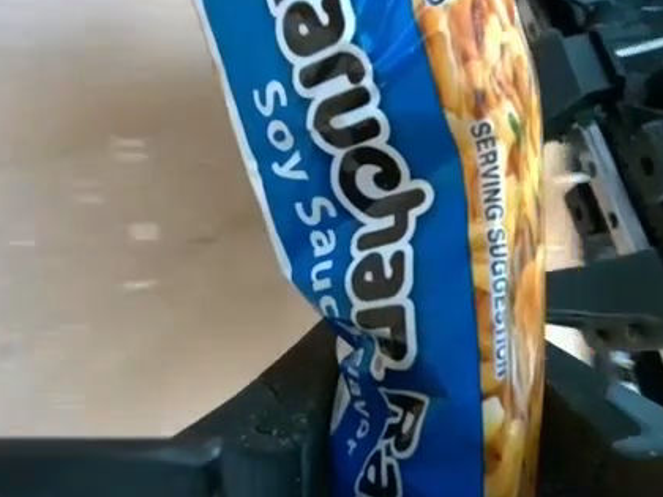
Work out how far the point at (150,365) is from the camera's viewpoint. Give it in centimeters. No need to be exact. 12
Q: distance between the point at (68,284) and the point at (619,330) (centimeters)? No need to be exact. 16
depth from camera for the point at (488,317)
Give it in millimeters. 60
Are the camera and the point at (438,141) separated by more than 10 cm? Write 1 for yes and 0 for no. 0
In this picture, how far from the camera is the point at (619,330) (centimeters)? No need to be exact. 16
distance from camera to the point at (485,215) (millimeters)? 58
